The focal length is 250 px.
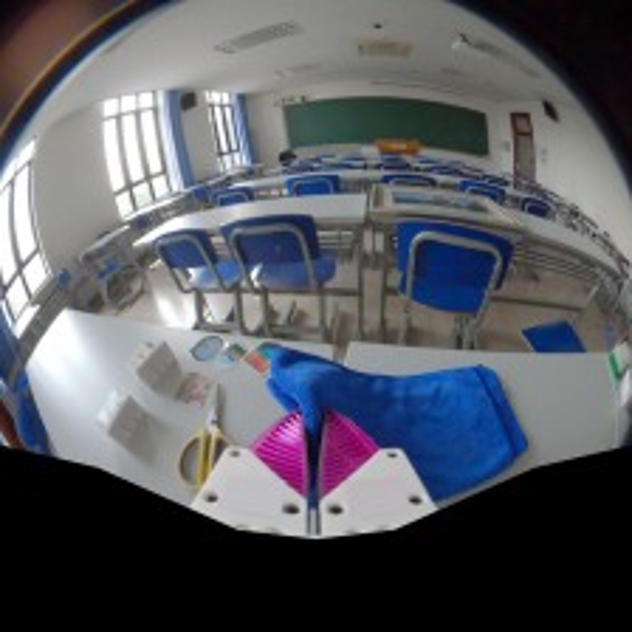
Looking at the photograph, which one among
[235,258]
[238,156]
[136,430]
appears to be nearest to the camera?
[136,430]

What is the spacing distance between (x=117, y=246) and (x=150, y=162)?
7.800 ft

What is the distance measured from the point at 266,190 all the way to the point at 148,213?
84.55 inches

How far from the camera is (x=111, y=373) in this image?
33.7 centimetres

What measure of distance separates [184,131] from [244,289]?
14.996 ft

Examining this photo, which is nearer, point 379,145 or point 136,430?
point 136,430

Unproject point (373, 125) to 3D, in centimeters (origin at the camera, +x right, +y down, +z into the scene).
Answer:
(142.8, -471.4, 464.7)

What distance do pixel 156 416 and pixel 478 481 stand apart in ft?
1.297

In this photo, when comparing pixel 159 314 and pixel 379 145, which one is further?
pixel 379 145

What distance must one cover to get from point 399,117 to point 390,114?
0.733ft

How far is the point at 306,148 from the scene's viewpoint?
5.288 meters

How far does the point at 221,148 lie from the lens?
4708 mm

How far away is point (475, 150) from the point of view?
14.367 feet

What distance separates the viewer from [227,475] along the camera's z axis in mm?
75

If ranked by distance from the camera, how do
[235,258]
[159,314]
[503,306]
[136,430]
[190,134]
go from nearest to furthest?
[136,430]
[235,258]
[503,306]
[159,314]
[190,134]

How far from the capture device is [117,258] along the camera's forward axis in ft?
6.891

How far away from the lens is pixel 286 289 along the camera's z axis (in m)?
1.142

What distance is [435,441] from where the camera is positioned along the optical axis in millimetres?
192

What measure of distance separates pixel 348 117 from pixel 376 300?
562.7 cm

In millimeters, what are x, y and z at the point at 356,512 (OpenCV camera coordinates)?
(13, 64, 60)

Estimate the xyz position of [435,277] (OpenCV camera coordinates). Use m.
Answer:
(0.392, -0.122, 0.739)

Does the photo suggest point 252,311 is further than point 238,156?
No

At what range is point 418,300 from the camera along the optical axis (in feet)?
2.962
